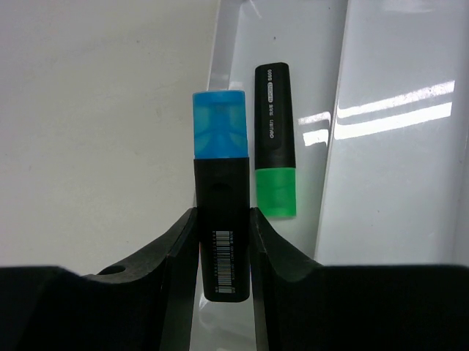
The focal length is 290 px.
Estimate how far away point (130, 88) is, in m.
0.246
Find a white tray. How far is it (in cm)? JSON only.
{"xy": [393, 206], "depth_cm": 18.2}
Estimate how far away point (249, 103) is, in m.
0.213
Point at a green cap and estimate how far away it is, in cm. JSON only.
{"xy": [275, 183], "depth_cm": 19.1}
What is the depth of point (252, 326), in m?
0.205
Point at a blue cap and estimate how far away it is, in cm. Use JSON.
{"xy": [220, 134], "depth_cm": 13.4}
